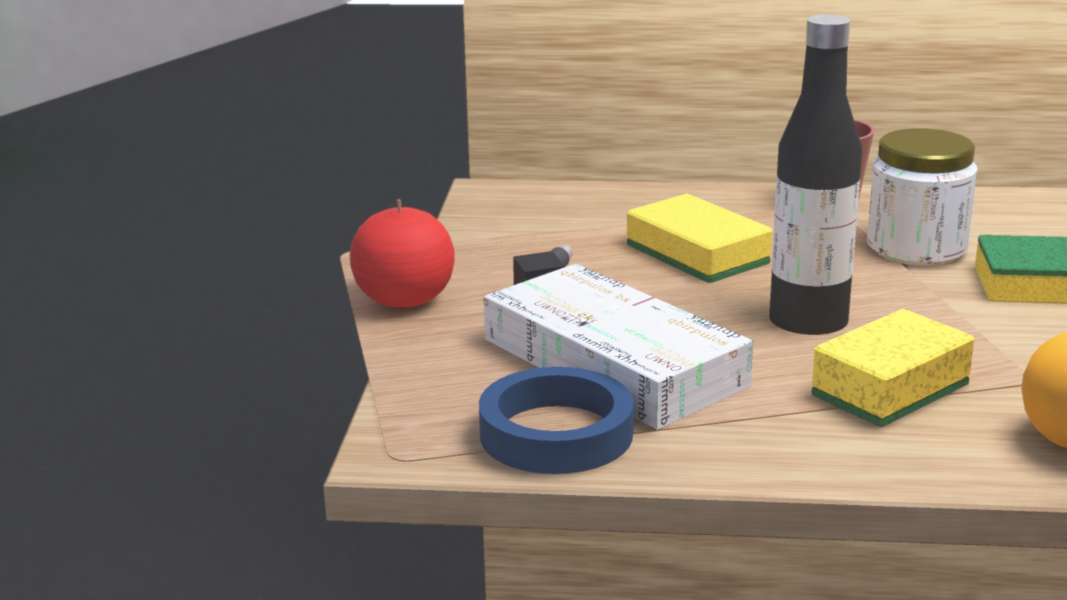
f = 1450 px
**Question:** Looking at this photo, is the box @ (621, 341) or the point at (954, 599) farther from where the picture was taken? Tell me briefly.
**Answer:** The point at (954, 599) is further.

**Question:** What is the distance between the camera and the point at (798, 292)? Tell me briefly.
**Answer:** About 1076 millimeters from the camera.

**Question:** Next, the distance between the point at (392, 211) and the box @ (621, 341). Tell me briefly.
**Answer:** Best guess: 234 millimeters.

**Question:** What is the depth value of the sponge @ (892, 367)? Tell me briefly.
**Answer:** I'd estimate 955 millimeters.

